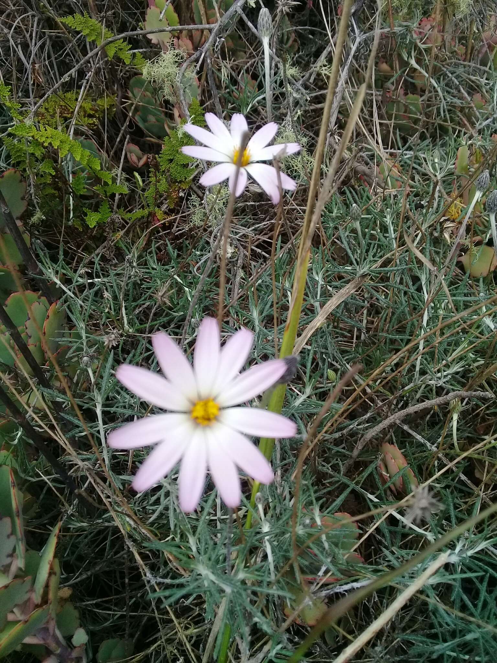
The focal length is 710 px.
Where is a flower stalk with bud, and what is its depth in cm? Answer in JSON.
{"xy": [265, 38], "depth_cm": 25.0}
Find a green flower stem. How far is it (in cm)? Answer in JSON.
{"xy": [301, 269], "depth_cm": 17.5}
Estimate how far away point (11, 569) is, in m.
0.19
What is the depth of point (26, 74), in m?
0.32
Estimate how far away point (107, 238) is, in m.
0.29
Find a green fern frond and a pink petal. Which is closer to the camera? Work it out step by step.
Green fern frond: at (99, 36), depth ≈ 29.4 cm
Pink petal: at (193, 473), depth ≈ 15.5 cm
Compare the depths: 15.5 < 29.4
Closer: pink petal
